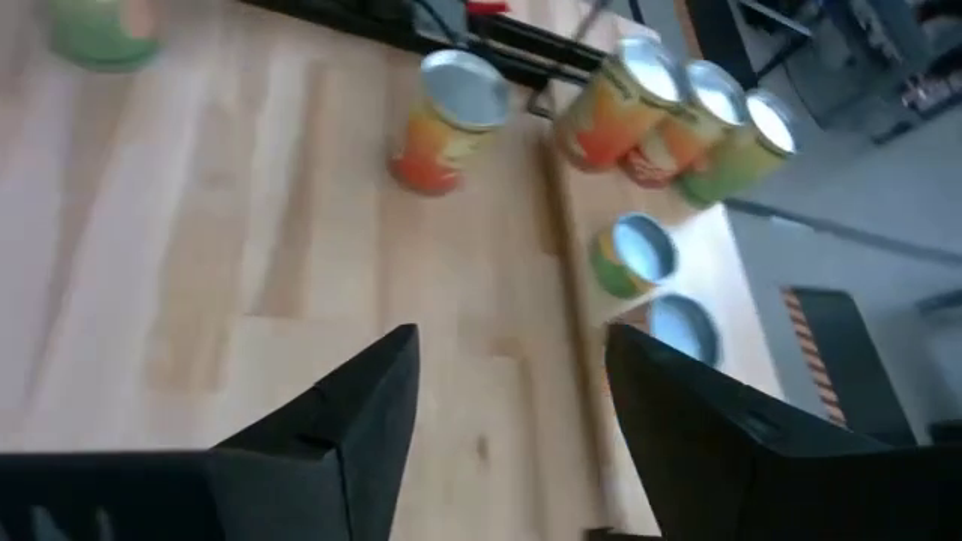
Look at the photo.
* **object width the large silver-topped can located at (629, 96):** 6.0 cm
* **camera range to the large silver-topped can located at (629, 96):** 37.1 cm
